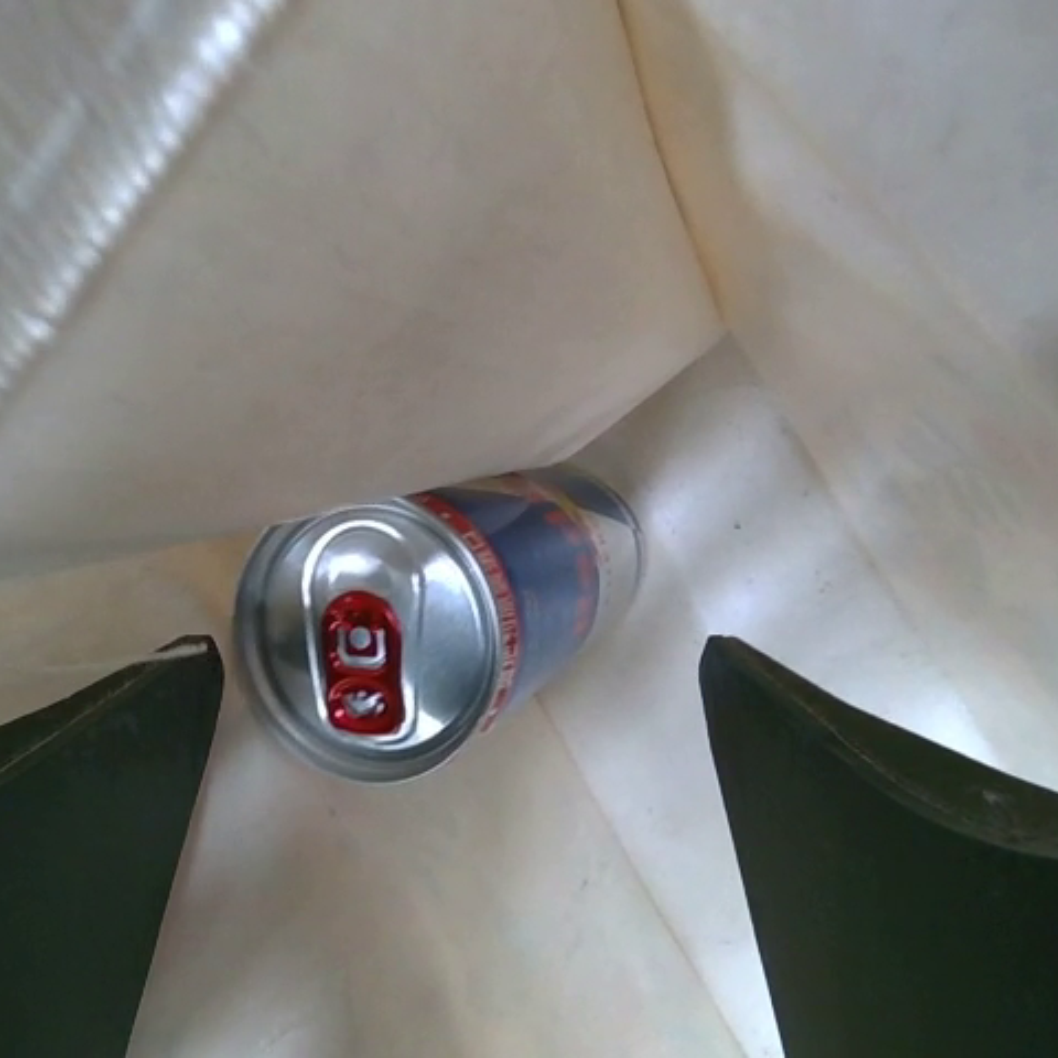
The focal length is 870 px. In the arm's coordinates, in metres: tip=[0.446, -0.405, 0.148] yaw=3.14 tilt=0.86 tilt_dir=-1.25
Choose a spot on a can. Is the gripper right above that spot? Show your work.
Can: pixel (393, 618)
Going straight down, the gripper lands at: (458, 648)
Error right in the picture ≈ -0.010 m
Error up in the picture ≈ 0.005 m
Picture right, in the arm's axes = (cos(yaw), sin(yaw)) = (cos(3.14), sin(3.14)) = (-1.000, 0.002)
Picture up, in the arm's axes = (-sin(yaw), cos(yaw)) = (-0.002, -1.000)
Move = error right × picture right + error up × picture up = -0.010 × (-1.000, 0.002) + 0.005 × (-0.002, -1.000) = (0.010, -0.005) m
Goal = tip + move = (0.446, -0.405) + (0.010, -0.005) = (0.456, -0.410) m
Length of the move = √(0.010² + (-0.005)²) = 0.011 m
Lined up (within 0.02 m)? 0.011 < 0.02, so yes
